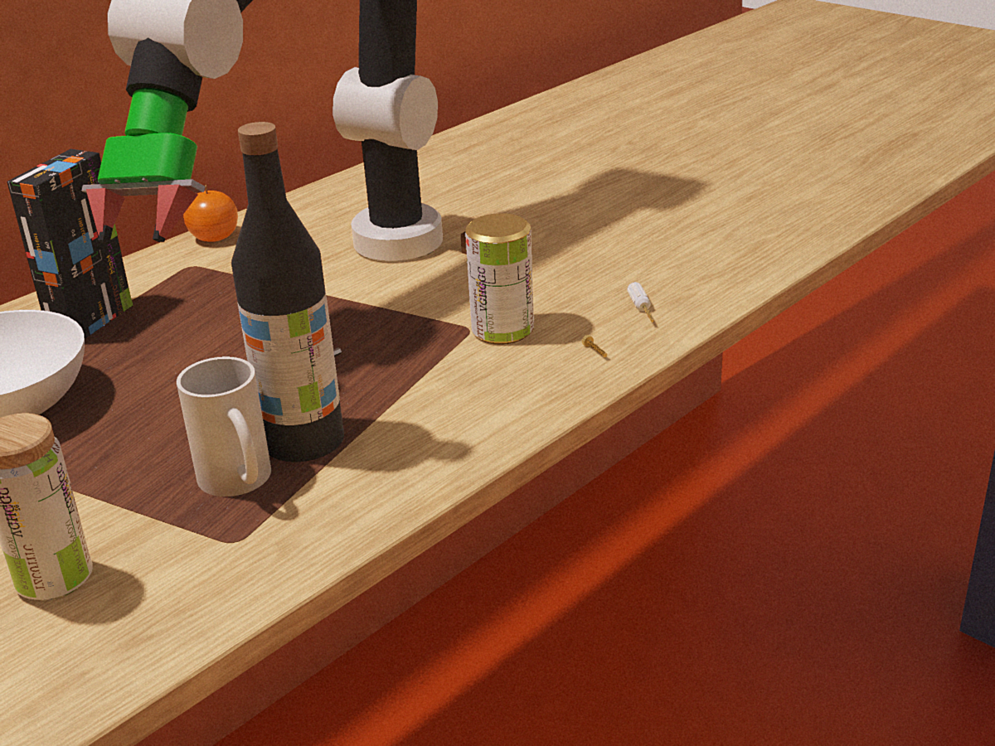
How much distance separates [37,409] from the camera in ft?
3.84

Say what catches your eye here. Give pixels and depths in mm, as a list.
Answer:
- box (69, 242): 1294 mm
- bottle (284, 311): 1047 mm

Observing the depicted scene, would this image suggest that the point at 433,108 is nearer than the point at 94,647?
No

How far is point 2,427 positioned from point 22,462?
0.04m

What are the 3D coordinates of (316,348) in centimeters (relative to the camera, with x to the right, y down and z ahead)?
(-15.7, -2.1, 107.9)

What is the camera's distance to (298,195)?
5.455ft

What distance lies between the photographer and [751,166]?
1.68m

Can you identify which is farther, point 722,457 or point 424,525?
point 722,457

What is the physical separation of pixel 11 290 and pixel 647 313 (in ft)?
2.62

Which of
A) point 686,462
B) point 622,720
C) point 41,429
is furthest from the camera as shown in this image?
point 686,462

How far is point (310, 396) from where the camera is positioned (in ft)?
3.60

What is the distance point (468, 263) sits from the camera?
1.27 metres

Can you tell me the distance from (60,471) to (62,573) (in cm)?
8.5

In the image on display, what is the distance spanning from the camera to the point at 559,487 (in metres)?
2.60

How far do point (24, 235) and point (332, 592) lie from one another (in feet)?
1.84

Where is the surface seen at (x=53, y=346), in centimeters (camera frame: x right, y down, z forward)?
(-45.2, -2.7, 126.9)

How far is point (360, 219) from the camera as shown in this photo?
1.50 metres

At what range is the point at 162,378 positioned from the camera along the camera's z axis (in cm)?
126.4
